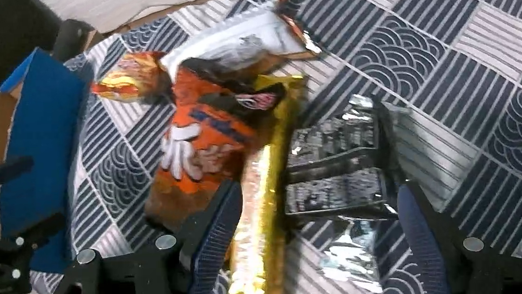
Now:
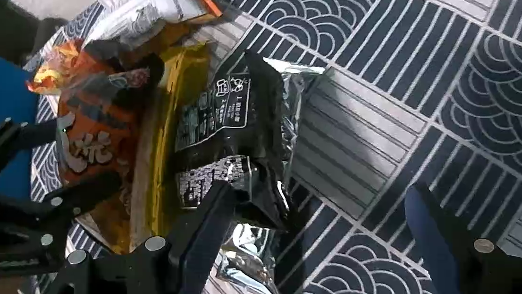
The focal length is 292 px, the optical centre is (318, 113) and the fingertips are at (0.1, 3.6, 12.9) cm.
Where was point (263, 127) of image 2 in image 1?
[388, 150]
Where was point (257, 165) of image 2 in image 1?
[388, 176]
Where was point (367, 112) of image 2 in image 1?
[437, 142]
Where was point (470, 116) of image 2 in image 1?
[506, 147]
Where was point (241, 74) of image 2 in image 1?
[369, 109]
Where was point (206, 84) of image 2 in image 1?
[300, 111]
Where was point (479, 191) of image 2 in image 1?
[511, 199]
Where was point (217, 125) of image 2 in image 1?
[351, 146]
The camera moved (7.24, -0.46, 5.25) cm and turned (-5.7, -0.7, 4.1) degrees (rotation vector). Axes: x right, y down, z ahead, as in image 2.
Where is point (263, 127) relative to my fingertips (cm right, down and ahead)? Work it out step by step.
In image 1: (388, 150)
Lens distortion: small
Without the rotation = (388, 150) rotated by (5.7, 0.7, -4.1) degrees = (393, 116)
Disparity in x = 393 − 263 = 130 px
Pixels from centre = 393 − 318 = 75 px
Depth = (focal length × move right − pixels from centre × move ahead) / disparity = (292 × 7.24 − 75 × 5.25) / 130 = (2114.08 − 393.75) / 130 = 1720.33 / 130 = 13.2 cm
Right of the camera = (x − centre x) × depth / focal length = (263 − 318) × 13.2 / 292 = -2.5 cm
Down from the camera = (y − centre y) × depth / focal length = (127 − 113) × 13.2 / 292 = 0.6 cm
Offset = (right, down, depth) − fingertips = (-2.5, 0.6, 13.2) − (0.1, 3.6, 12.9) = (-2.6, -3.0, 0.3) cm
Between the fingers? no
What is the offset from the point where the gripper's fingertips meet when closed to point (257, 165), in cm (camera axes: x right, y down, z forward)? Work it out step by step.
In image 1: (388, 176)
Lens distortion: small
Without the rotation = (388, 176) rotated by (5.7, 0.7, -4.1) degrees = (394, 141)
Disparity in x = 394 − 257 = 137 px
Pixels from centre = 394 − 318 = 76 px
Depth = (focal length × move right − pixels from centre × move ahead) / disparity = (292 × 7.24 − 76 × 5.25) / 137 = (2114.08 − 399) / 137 = 1715.08 / 137 = 12.5 cm
Right of the camera = (x − centre x) × depth / focal length = (257 − 318) × 12.5 / 292 = -2.6 cm
Down from the camera = (y − centre y) × depth / focal length = (165 − 113) × 12.5 / 292 = 2.2 cm
Offset = (right, down, depth) − fingertips = (-2.6, 2.2, 12.5) − (0.1, 3.6, 12.9) = (-2.7, -1.4, -0.4) cm
Between the fingers? maybe
